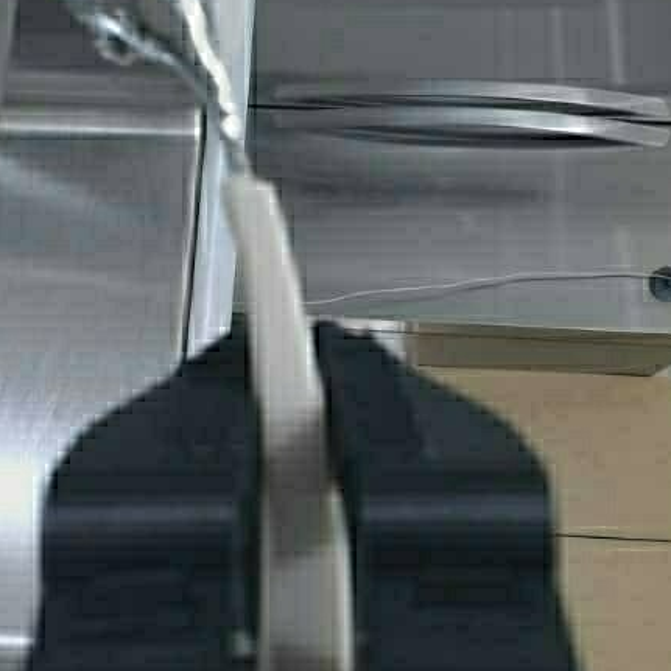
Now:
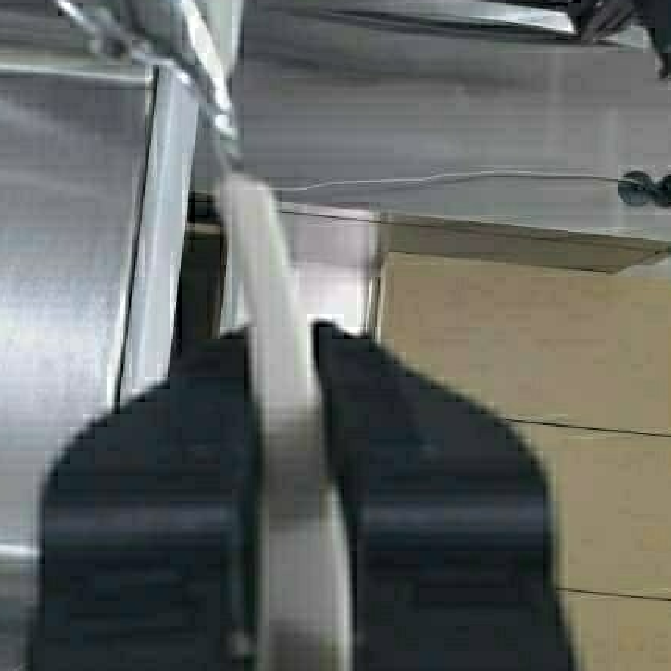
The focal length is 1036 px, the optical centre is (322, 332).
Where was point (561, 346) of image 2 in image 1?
[599, 452]
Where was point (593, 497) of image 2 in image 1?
[648, 611]
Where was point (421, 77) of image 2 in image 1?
[438, 186]
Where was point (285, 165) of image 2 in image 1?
[307, 280]
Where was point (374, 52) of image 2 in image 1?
[390, 164]
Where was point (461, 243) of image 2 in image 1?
[489, 351]
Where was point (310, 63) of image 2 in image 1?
[326, 178]
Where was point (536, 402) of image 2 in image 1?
[578, 512]
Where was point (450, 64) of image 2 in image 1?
[467, 173]
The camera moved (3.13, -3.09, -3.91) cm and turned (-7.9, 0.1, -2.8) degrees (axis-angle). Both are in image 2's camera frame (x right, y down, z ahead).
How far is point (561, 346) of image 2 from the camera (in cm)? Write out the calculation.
Same point in image 1: (599, 452)
Lens distortion: small
Corrected for the turn = (599, 452) rotated by (7.9, -0.1, 2.8) degrees = (592, 322)
Disparity in x = 592 - 561 = 31 px
Pixels from centre = 592 - 322 = 270 px
Depth = (focal length × move right - pixels from centre × move ahead) / disparity = (1036 × 3.13 - 270 × (-3.91)) / 31 = (3242.68 - (-1055.7)) / 31 = 4298.38 / 31 = 138.7 cm
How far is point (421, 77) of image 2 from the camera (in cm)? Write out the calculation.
Same point in image 1: (438, 186)
Lens distortion: small
Corrected for the turn = (438, 186) rotated by (7.9, -0.1, 2.8) degrees = (450, 43)
Disparity in y = 43 - 77 = -34 px
Pixels from centre = 43 - 332 = -289 px
Depth = (focal length × move down - pixels from centre × move ahead) / disparity = (1036 × (-3.09) - (-289) × (-3.91)) / (-34) = (-3201.24 - 1129.99) / (-34) = -4331.23 / (-34) = 127.4 cm
